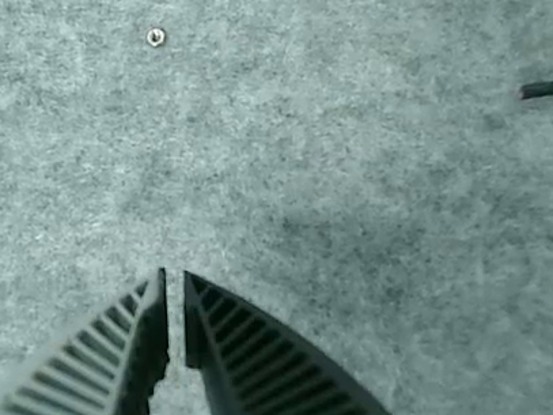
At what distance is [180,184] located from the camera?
7.05 inches

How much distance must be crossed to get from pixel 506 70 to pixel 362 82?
1.61 inches

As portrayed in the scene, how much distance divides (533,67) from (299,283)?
3.60 inches

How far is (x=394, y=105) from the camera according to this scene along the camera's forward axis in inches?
7.10

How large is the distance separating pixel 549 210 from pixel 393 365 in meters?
0.061

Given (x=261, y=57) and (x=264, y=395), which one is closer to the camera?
(x=264, y=395)

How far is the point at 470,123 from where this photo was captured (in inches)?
7.06

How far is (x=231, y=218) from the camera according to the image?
0.177 m

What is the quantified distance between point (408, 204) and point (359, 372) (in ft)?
0.158

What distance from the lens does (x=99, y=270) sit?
0.579 feet

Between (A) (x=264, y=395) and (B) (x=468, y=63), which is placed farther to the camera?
(B) (x=468, y=63)

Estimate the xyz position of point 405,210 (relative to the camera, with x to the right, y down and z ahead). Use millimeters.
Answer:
(36, 1, 176)

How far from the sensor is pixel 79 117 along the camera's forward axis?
0.183 m

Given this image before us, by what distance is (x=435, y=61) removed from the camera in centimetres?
18.2

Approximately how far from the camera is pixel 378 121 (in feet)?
0.590

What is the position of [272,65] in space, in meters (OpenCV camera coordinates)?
(-0.001, -0.042, 0.183)

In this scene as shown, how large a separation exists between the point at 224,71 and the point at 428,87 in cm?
6.0

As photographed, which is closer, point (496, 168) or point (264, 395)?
point (264, 395)

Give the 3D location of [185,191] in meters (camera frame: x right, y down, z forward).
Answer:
(-0.027, -0.005, 0.179)

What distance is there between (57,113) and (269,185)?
0.225 ft

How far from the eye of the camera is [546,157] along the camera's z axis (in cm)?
17.8
